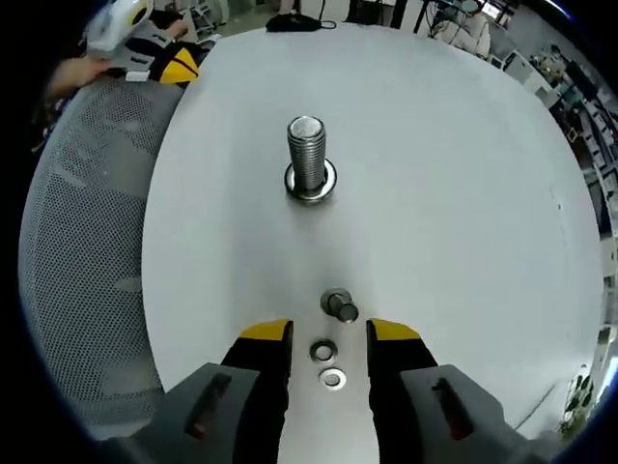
Q: Is it the surface at (238, 246) or the surface at (247, 114) that's farther from the camera?
Options: the surface at (247, 114) | the surface at (238, 246)
A: the surface at (247, 114)
Q: Can you tell how far the surface at (242, 233) is from the camera?
Options: 27.8 centimetres | 14.3 centimetres | 54.2 centimetres | 7.3 centimetres
A: 14.3 centimetres
Q: Tell me the distance between the camera and the surface at (204, 295).
Options: 12.9 centimetres | 7.3 centimetres | 4.1 centimetres
A: 12.9 centimetres
Q: So how far away from us is the surface at (163, 309) in this picture?
Options: 18.0 centimetres | 12.4 centimetres
A: 12.4 centimetres
Q: Guess how far the surface at (299, 330) is from the lens.
Options: 12.5 centimetres | 39.9 centimetres | 22.3 centimetres | 7.0 centimetres
A: 12.5 centimetres
Q: What's the distance to the surface at (379, 232) from the camera position?
Options: 7.1 centimetres | 14.4 centimetres
A: 14.4 centimetres
